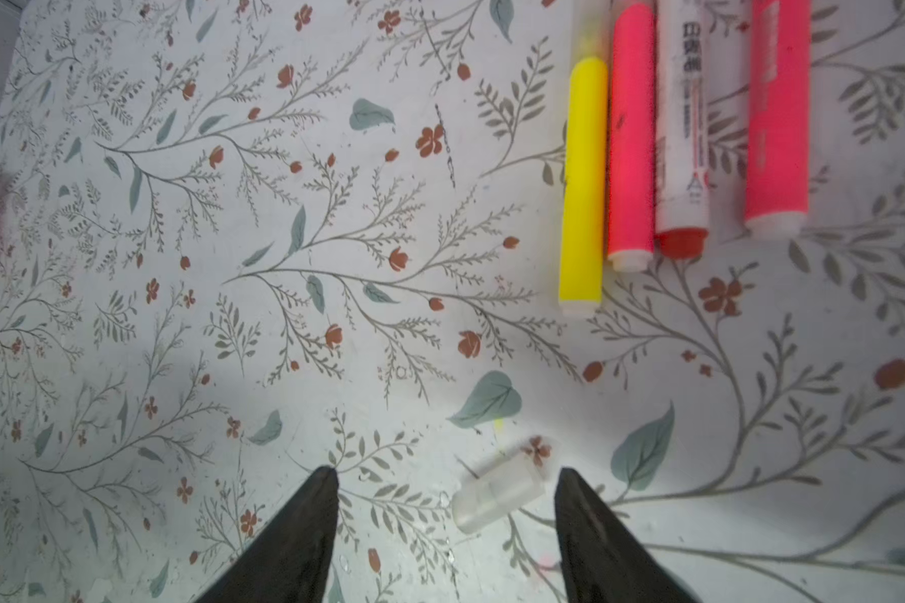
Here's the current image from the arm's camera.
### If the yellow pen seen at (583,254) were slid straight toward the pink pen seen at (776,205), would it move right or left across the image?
right

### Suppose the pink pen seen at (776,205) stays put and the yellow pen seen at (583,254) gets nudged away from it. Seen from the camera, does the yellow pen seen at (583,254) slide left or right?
left

